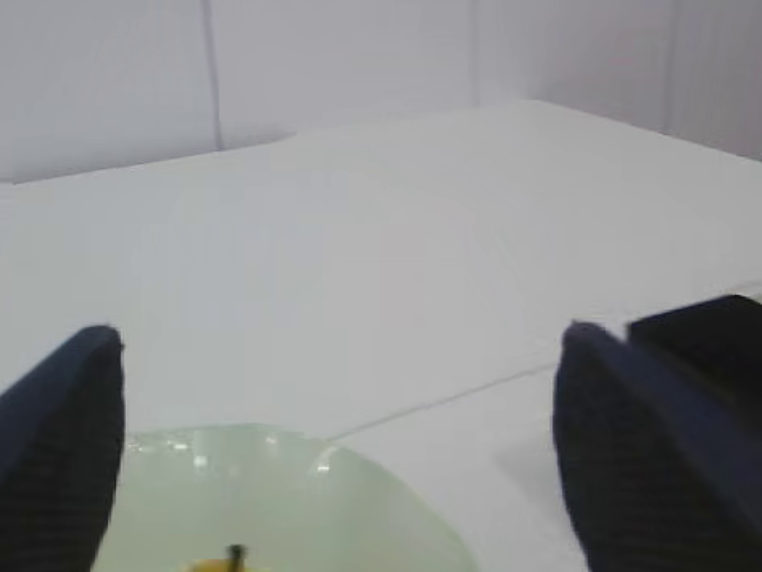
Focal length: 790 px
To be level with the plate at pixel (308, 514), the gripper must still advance 16.8 cm.
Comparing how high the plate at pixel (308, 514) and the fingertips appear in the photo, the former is lower.
